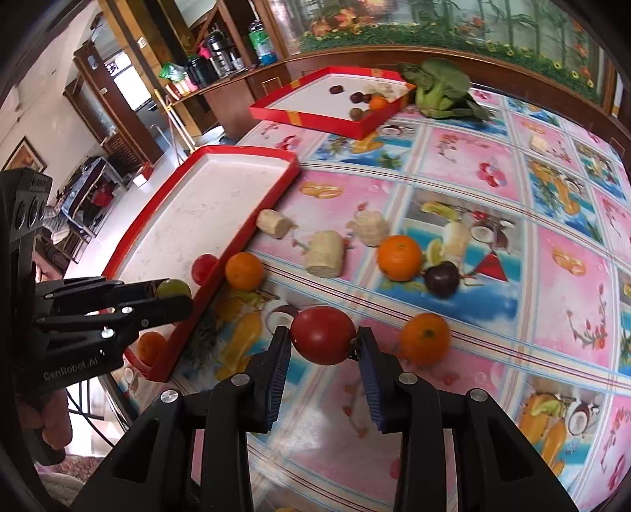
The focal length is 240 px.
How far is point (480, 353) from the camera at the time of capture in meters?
0.144

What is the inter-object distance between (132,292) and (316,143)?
30.0 cm

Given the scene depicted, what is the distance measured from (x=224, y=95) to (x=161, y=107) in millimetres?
857

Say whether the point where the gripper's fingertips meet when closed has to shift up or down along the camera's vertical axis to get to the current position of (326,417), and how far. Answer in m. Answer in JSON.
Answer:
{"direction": "down", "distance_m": 0.068}

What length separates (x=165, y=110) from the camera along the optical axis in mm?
1349

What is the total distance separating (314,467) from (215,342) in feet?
0.451

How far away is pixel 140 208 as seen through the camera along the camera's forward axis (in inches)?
80.22

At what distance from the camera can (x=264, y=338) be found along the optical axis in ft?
0.635

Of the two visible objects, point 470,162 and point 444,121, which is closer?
point 470,162

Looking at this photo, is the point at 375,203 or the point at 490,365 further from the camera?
the point at 375,203

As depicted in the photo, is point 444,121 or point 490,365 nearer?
point 490,365

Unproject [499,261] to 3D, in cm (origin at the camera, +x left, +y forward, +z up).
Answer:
(-15.6, 17.2, 0.8)

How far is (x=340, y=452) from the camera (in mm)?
135

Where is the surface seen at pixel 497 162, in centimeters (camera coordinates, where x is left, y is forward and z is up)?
(-22.4, 22.6, 13.9)

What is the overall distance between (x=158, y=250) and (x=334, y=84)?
18.96 inches

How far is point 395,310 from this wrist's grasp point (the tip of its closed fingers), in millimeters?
74

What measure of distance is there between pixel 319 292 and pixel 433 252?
10.4 cm

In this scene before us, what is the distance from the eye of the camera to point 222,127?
1.563m

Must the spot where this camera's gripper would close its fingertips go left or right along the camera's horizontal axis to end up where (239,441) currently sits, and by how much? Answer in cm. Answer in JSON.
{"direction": "left", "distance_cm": 2.4}

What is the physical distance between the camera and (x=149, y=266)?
10.35 inches

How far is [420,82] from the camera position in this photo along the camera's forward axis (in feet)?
0.847

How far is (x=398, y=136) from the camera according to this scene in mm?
288

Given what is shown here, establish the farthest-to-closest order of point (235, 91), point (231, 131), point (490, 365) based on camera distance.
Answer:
point (231, 131) → point (235, 91) → point (490, 365)

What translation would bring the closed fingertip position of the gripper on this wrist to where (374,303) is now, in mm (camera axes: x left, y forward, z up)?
(-40, 57, 11)

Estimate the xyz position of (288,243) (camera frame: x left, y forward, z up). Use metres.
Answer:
(0.034, 0.237, 0.027)

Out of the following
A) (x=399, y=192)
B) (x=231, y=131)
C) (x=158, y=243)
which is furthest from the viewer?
(x=231, y=131)

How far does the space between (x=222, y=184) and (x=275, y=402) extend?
30.8cm
